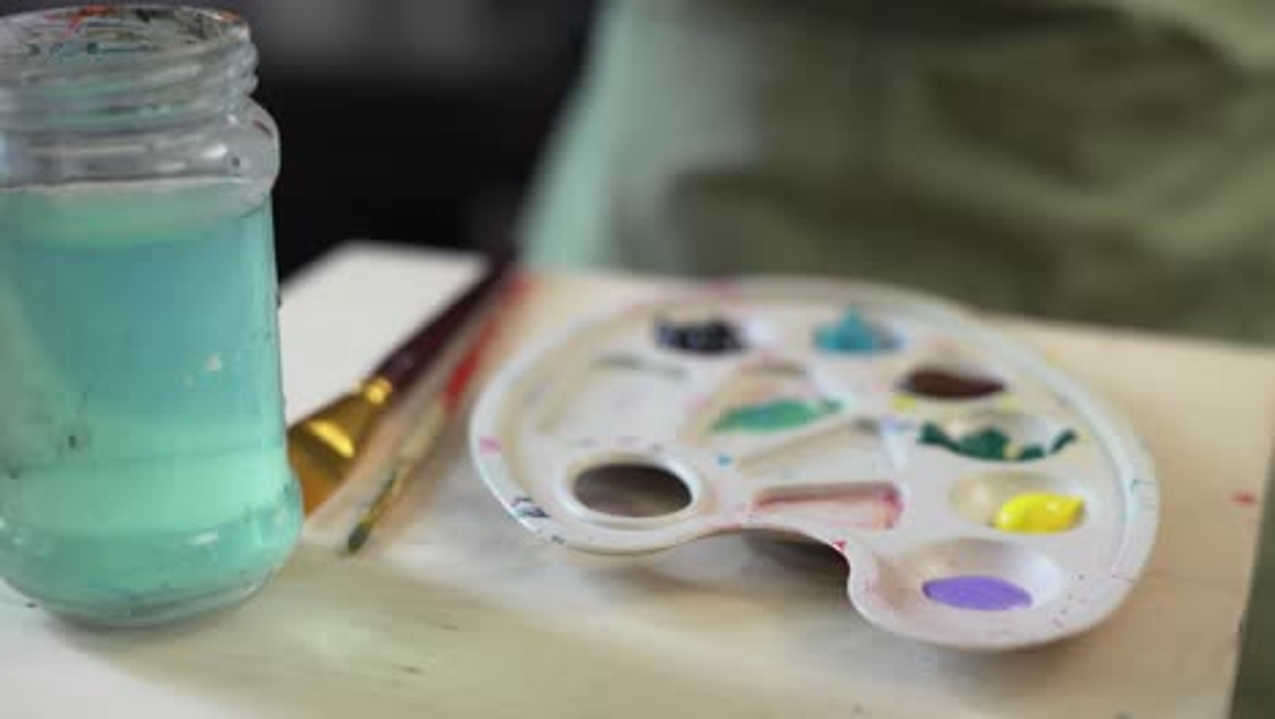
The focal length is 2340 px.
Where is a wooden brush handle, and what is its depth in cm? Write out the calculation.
Pixel: (445, 325)
Edge pixels: (390, 385), (516, 246)
Apparent size = sqrt((516 - 390)^2 + (385 - 246)^2) = 188 px
Actual size: about 6.6 cm
Distance from the camera = focal length * actual size / apparent size = 2340 * 6.6 / 188 = 82.1 cm
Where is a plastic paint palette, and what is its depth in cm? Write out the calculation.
Pixel: (832, 456)
Edge pixels: (489, 390), (1153, 516)
Apparent size = sqrt((1153 - 489)^2 + (516 - 390)^2) = 676 px
Actual size: about 21.3 cm
Distance from the camera = focal length * actual size / apparent size = 2340 * 21.3 / 676 = 73.7 cm
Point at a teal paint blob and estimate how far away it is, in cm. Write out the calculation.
Pixel: (993, 445)
Edge pixels: (919, 439), (1074, 439)
Apparent size = 1074 - 919 = 155 px
Actual size: about 4.9 cm
Distance from the camera = focal length * actual size / apparent size = 2340 * 4.9 / 155 = 74.0 cm
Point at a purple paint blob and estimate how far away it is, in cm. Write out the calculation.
Pixel: (976, 595)
Edge pixels: (922, 589), (1031, 600)
Apparent size = sqrt((1031 - 922)^2 + (600 - 589)^2) = 110 px
Actual size: about 3.1 cm
Distance from the camera = focal length * actual size / apparent size = 2340 * 3.1 / 110 = 65.9 cm
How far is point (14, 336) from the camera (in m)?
0.635
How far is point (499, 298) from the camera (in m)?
0.885
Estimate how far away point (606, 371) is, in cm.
80.5
